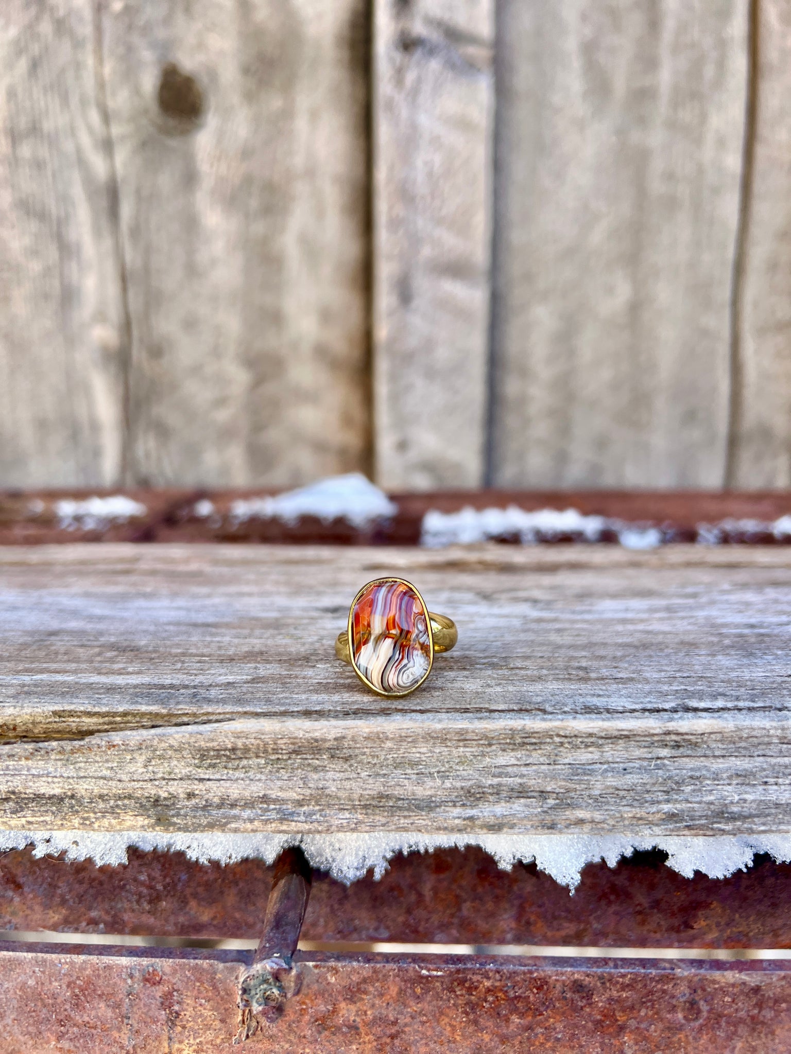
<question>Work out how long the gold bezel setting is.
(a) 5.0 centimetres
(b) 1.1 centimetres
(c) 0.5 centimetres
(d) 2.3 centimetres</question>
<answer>d</answer>
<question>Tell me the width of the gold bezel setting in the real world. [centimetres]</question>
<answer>1.6 centimetres</answer>
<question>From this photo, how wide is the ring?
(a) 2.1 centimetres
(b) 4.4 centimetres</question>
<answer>a</answer>
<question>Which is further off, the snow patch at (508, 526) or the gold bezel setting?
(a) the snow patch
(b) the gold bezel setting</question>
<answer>a</answer>
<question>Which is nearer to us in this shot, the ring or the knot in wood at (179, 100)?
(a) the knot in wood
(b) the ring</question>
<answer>b</answer>
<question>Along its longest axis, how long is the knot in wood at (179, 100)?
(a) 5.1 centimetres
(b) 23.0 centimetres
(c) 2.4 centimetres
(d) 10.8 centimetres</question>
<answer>c</answer>
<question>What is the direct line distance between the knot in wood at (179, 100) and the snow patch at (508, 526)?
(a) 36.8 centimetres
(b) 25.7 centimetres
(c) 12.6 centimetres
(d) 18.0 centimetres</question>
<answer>d</answer>
